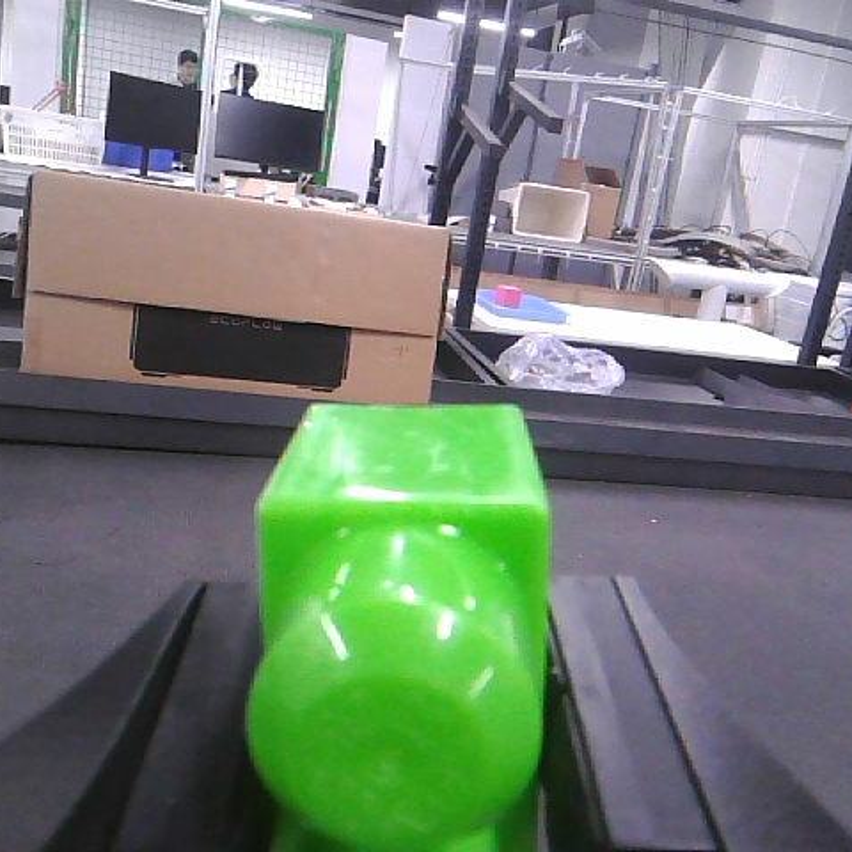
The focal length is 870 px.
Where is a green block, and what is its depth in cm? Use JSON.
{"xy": [400, 515], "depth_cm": 9.2}
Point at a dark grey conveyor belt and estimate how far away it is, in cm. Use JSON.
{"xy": [7, 568], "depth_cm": 69.3}
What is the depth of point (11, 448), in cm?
92.4
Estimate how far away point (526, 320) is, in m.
2.318
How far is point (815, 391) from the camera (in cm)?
212.1
